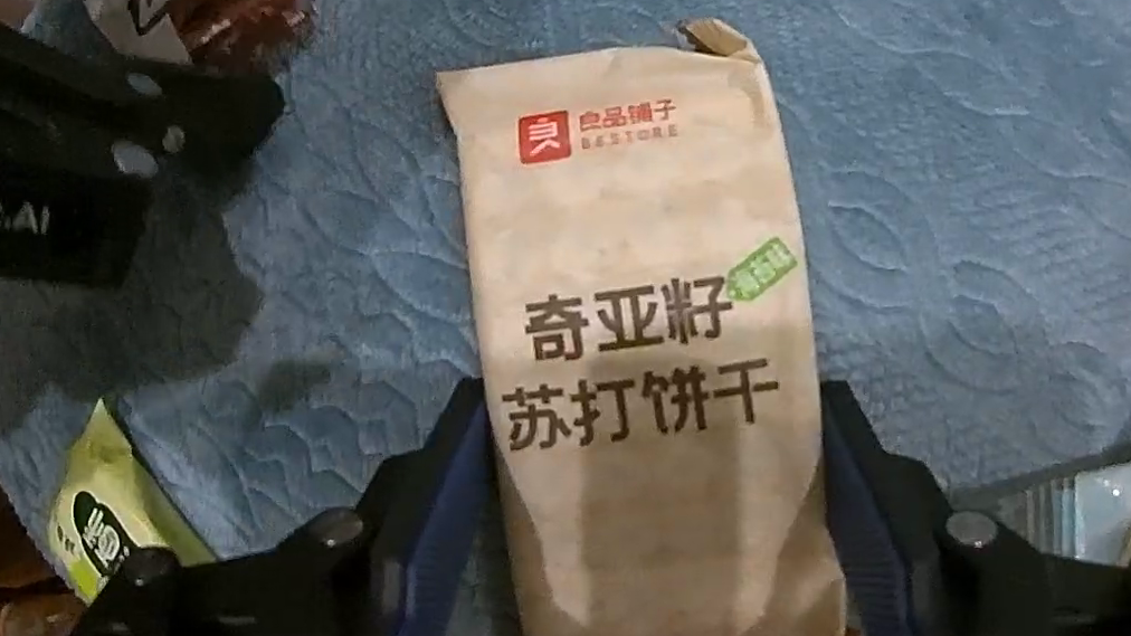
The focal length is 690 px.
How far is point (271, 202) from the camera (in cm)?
12.8
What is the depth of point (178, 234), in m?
0.128
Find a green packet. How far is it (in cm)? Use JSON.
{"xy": [113, 509], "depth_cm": 10.6}
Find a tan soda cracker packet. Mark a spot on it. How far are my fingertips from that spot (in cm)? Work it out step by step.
Where the fingertips would meet: at (657, 404), depth: about 12.9 cm
Tan soda cracker packet: at (635, 240), depth: about 11.4 cm
Forward = object depth - fingertip depth = 11.4 - 12.9 = -1.5 cm
Right of the fingertips: about -0.4 cm
Down from the fingertips: about -3.2 cm
Straight-line distance = sqrt(forward^2 + right^2 + down^2) = sqrt((-1.5)^2 + (-0.4)^2 + (-3.2)^2) = 3.6 cm
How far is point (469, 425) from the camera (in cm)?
10.3
